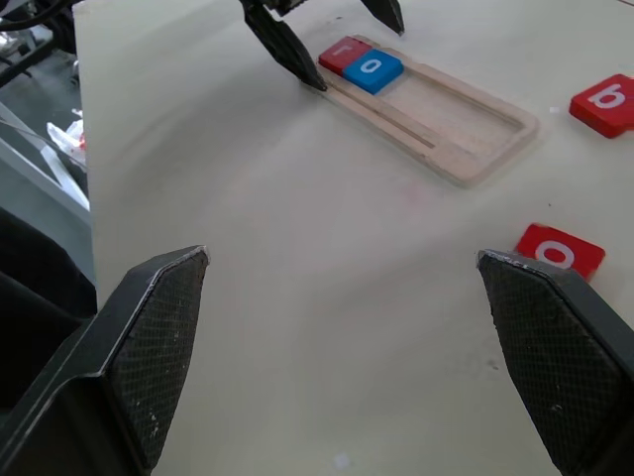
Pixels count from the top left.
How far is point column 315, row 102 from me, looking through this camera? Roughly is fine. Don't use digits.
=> eleven inches
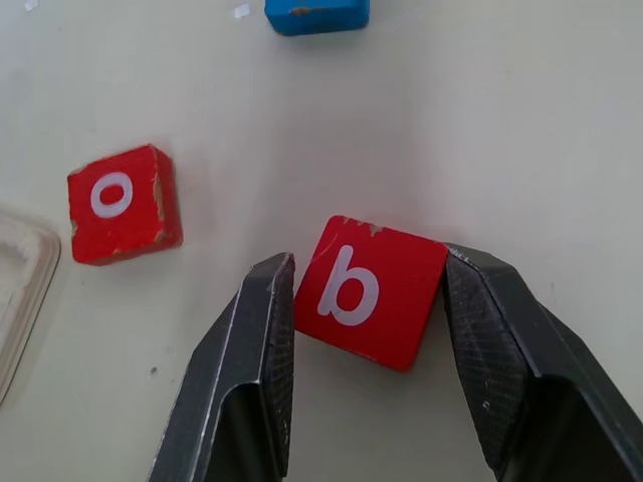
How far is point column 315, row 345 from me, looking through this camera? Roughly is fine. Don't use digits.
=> four inches
